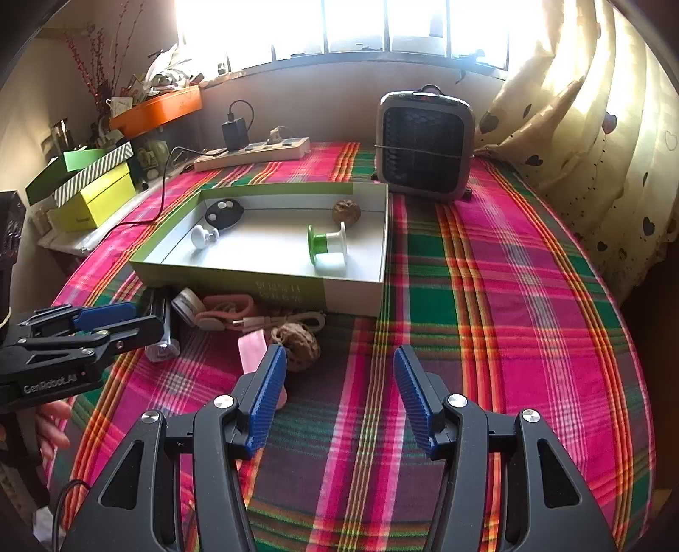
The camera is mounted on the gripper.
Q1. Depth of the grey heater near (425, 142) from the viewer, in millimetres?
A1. That's 246 millimetres.

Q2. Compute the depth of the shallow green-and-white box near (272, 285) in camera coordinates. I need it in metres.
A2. Maybe 0.175 metres.

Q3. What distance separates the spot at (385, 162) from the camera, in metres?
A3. The camera is 0.284 metres from the spot at (385, 162).

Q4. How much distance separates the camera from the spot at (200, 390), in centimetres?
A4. It's roughly 14.7 centimetres from the lens.

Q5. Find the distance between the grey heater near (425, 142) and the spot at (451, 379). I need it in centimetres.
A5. Straight line: 23.9 centimetres.

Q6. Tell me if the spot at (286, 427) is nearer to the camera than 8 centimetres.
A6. no

